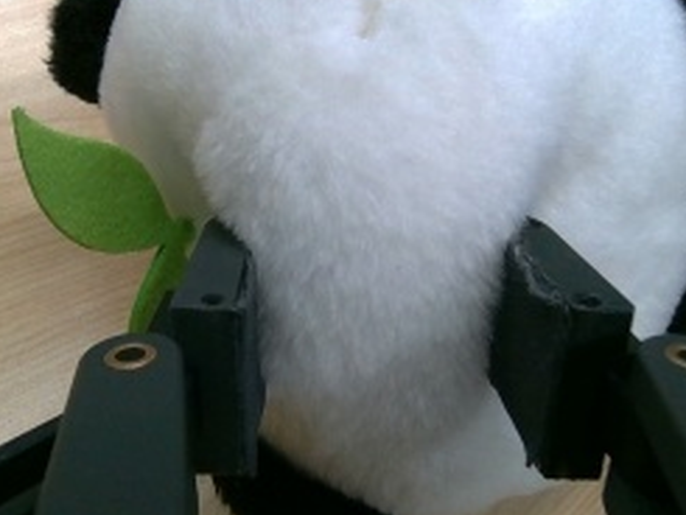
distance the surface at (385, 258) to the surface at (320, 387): 0.025 meters
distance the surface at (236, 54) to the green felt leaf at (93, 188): 0.043 meters
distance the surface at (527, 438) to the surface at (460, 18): 0.068 meters
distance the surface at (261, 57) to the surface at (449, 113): 0.033 meters
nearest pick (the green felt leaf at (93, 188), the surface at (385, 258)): the surface at (385, 258)
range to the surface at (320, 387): 0.105 meters
